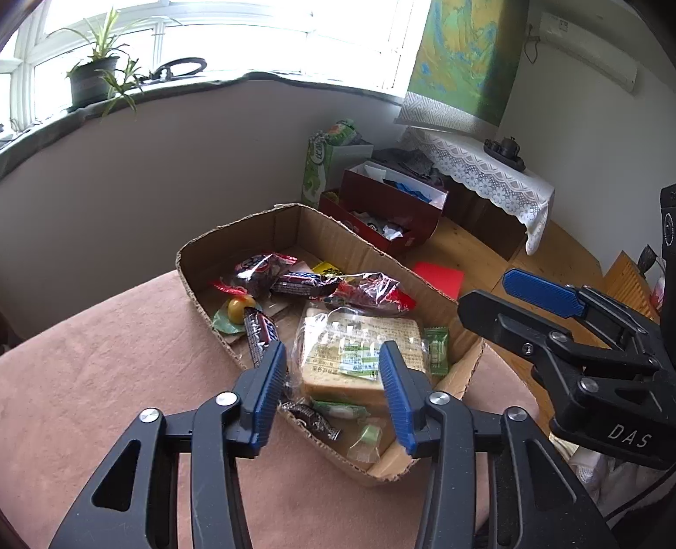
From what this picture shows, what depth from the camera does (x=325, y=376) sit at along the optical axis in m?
0.191

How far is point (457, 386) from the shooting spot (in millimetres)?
185

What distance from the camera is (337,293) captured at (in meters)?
0.254

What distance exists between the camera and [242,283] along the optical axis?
0.242 m

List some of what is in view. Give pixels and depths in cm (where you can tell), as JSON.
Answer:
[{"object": "lace-covered side table", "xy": [482, 176]}, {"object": "pink cloth", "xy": [97, 359]}, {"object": "wrapped sandwich", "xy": [360, 350], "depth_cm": 21.0}, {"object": "open cardboard box", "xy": [373, 255], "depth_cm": 27.8}]

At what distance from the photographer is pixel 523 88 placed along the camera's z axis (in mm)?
1371

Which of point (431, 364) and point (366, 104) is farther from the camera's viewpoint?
point (366, 104)

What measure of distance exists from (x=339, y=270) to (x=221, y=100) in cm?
56.4

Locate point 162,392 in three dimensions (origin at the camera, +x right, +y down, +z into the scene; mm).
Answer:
(-153, 102, 180)

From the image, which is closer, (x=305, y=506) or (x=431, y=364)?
(x=305, y=506)

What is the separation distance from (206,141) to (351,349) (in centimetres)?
64.5

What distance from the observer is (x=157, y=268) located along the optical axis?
68.3 centimetres

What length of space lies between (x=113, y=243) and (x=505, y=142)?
5.192ft

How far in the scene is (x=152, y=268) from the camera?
2.189 ft

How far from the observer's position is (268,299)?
0.268m

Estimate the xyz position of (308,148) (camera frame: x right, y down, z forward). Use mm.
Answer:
(-98, -422, 822)

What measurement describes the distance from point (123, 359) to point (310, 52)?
1.777 meters

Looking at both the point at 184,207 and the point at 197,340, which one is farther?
the point at 184,207
